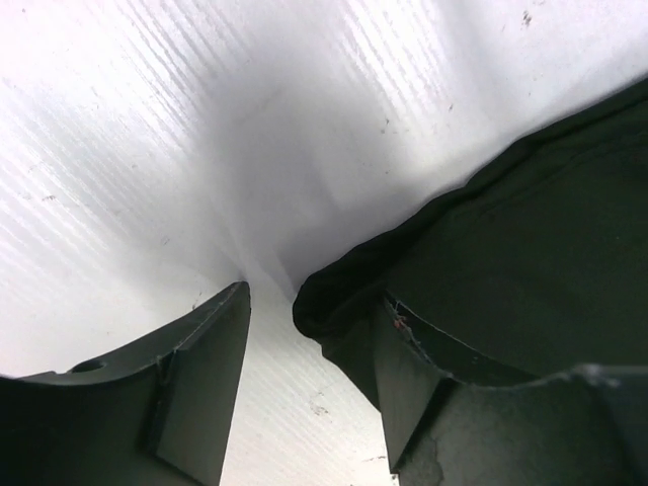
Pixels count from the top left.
Prompt: what depth is the counter @ (152, 122) at
(A) 0.116 m (B) 0.207 m (C) 0.367 m
Response: (A)

Prompt: At what distance from the camera does the surface at (361, 327) appear?
(A) 0.298 m (B) 0.555 m (C) 0.160 m
Response: (C)

Prompt: the camera and the surface at (529, 223) more than 0.2 m apart?
(A) Yes (B) No
Response: (B)

Prompt: closest to cam between the surface at (142, 261) and the surface at (360, 101)?
(A) the surface at (360, 101) (B) the surface at (142, 261)
Response: (A)

Prompt: which is nearer, the surface at (498, 231) or the surface at (175, 417)
(A) the surface at (498, 231) (B) the surface at (175, 417)
Response: (B)

